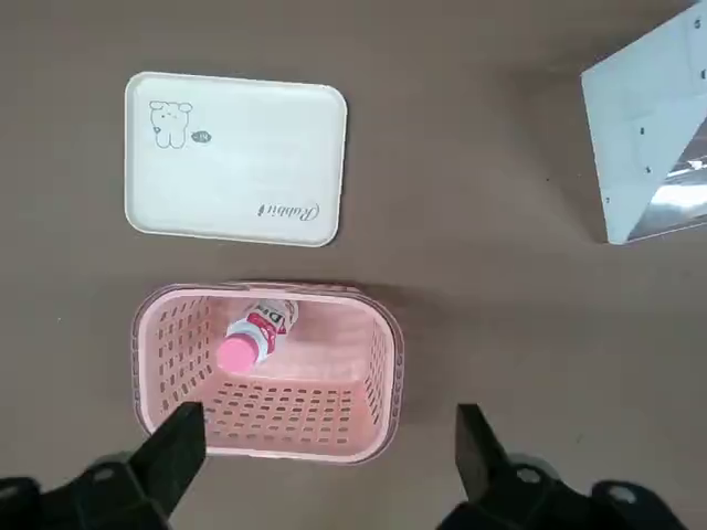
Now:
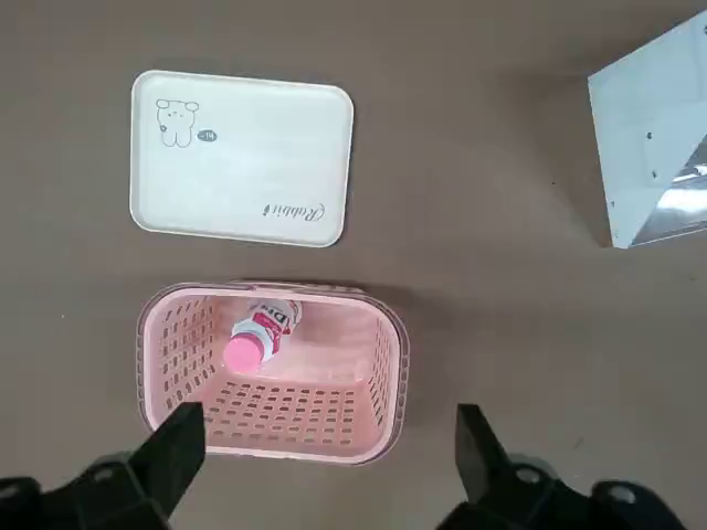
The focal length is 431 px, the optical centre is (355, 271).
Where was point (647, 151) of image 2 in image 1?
[641, 147]
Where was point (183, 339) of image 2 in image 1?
[179, 340]
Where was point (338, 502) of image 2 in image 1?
[337, 502]
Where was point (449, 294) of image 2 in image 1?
[444, 292]
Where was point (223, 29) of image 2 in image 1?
[216, 29]
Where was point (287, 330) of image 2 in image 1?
[283, 330]
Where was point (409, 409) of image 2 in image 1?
[405, 407]
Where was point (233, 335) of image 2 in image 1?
[228, 335]
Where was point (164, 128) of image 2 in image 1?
[157, 130]
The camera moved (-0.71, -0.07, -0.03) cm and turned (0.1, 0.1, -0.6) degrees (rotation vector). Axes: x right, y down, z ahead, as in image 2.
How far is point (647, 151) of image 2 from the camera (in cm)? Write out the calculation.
Same point in image 1: (641, 147)
Lens distortion: small
Corrected for the turn = (641, 147) rotated by (-0.1, -0.1, 0.6) degrees = (641, 151)
Shift in x = 641 - 647 = -6 px, too small to triangulate
Depth: about 48.6 cm
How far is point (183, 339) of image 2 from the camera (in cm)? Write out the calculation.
Same point in image 1: (179, 340)
Lens distortion: small
Corrected for the turn = (179, 340) rotated by (-0.1, -0.1, 0.6) degrees = (177, 339)
Shift in x = 177 - 183 = -6 px, too small to triangulate
Depth: about 54.6 cm
